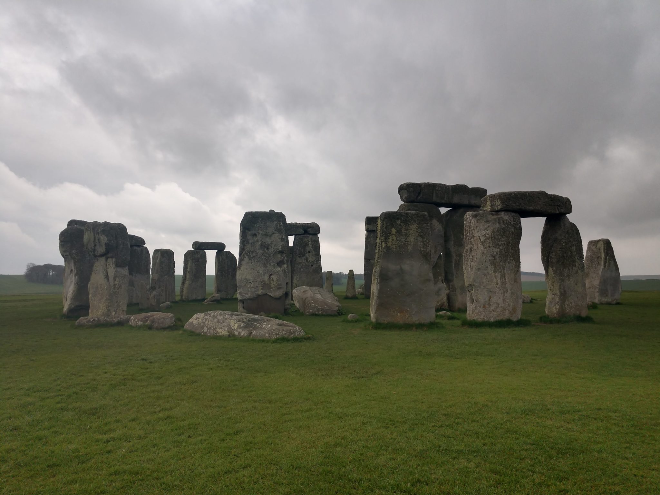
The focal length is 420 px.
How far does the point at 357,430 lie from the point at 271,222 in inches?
436

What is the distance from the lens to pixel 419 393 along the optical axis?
5.09m

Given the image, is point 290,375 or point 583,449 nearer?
point 583,449

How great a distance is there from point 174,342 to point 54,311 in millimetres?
9025

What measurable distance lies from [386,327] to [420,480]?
281 inches

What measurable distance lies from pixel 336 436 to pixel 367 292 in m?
19.5

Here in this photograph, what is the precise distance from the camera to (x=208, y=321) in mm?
9812

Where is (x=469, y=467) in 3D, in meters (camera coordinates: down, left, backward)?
(1.71, -1.08, -3.29)

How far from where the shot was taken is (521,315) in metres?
12.8

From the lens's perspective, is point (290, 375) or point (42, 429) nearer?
point (42, 429)

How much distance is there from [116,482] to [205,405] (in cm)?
160

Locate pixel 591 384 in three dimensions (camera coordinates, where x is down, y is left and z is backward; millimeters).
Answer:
(1741, -3328, -5395)

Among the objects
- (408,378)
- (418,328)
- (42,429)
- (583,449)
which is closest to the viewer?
(583,449)

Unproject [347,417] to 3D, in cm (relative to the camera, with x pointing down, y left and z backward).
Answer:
(173, -18, -432)

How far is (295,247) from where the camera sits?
21484mm

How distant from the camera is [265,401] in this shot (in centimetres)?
488

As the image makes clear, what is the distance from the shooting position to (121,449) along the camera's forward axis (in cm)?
373

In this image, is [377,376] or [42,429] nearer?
[42,429]

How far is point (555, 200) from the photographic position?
1087 centimetres

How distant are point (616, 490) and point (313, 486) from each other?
213 cm

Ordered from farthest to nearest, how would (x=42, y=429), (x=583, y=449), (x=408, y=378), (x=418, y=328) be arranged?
(x=418, y=328) → (x=408, y=378) → (x=42, y=429) → (x=583, y=449)

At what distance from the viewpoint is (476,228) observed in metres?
10.6

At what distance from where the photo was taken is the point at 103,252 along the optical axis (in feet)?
40.9
